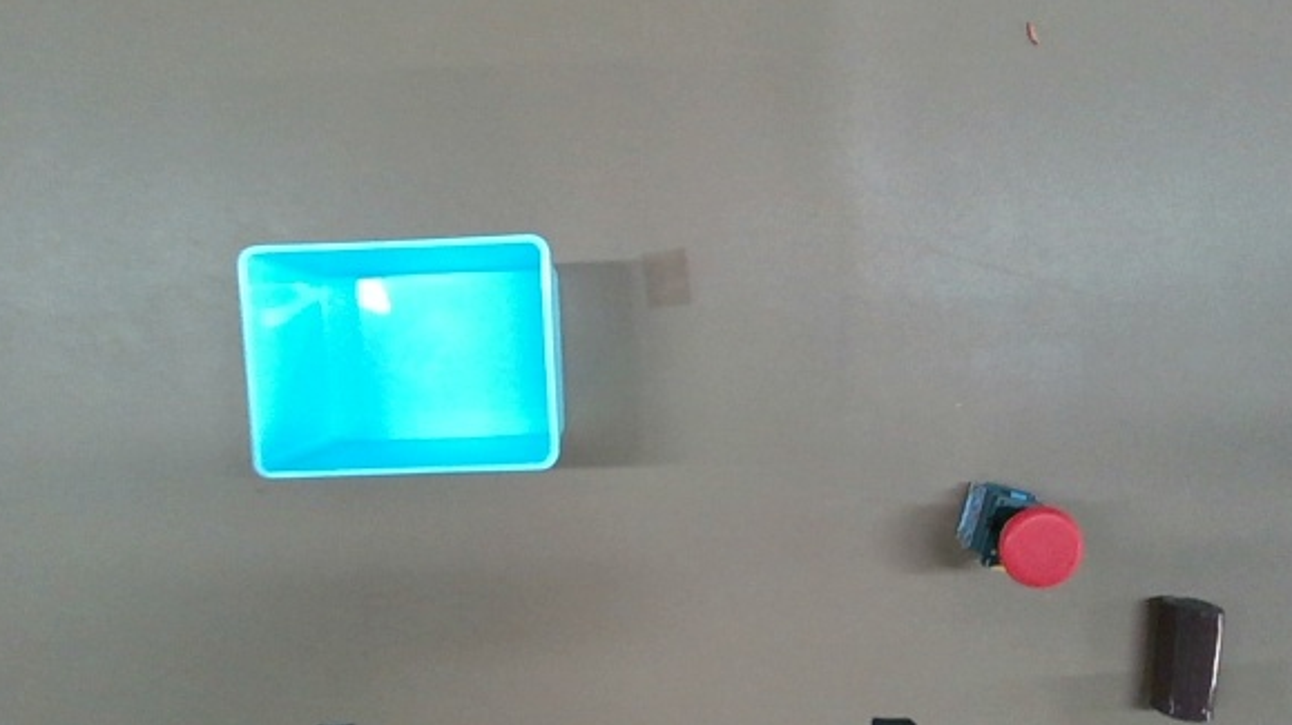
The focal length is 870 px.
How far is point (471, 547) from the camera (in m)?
0.476
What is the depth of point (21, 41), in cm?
45.5
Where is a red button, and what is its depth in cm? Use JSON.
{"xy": [1040, 540], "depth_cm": 39.6}
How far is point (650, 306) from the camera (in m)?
0.463
